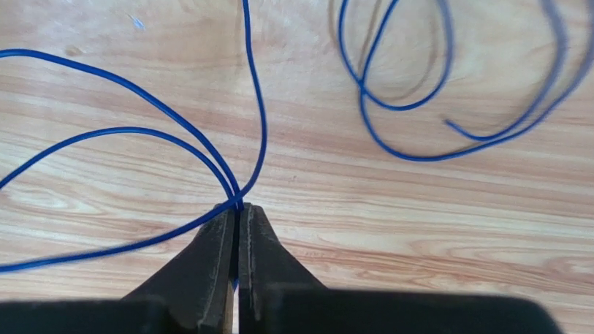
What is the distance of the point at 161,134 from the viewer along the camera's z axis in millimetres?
191

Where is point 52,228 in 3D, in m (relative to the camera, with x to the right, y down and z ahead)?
(-0.114, 0.029, 0.206)

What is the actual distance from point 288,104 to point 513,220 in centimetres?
12.9

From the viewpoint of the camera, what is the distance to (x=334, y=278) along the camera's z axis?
247 mm

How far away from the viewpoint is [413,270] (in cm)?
25.1

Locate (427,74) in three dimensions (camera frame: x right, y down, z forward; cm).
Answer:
(5.1, -3.7, 19.5)

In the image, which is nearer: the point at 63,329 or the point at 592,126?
the point at 63,329

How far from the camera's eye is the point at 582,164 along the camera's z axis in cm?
23.0

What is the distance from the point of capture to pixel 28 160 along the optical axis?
187 millimetres

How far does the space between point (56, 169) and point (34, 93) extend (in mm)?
35

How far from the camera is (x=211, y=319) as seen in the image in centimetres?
6.2

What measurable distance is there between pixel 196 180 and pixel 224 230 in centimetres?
9.3

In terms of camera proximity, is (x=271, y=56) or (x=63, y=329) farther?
(x=271, y=56)

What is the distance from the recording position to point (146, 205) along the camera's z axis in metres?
0.207

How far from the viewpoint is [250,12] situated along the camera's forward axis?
171mm

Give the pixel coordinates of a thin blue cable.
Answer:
(247, 16)

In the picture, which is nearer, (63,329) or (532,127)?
(63,329)

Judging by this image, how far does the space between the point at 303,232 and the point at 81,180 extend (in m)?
0.105
